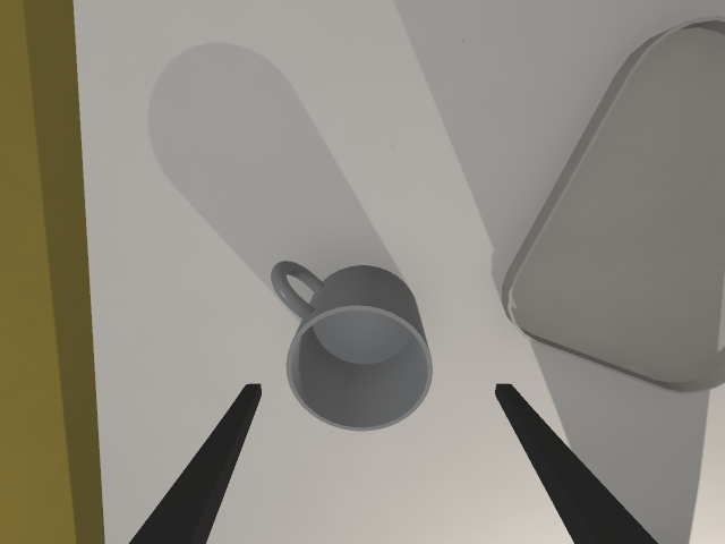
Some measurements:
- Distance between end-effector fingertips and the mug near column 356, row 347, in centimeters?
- 13.6 cm away.
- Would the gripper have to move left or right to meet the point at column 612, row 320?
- It's right for the point at column 612, row 320.
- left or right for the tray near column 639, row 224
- I'm going with right.
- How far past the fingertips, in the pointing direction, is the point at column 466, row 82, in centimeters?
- I'd say 12.7 cm.
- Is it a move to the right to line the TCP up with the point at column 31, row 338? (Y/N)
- N
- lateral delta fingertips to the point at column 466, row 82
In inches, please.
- 2.5 in to the right, roughly.
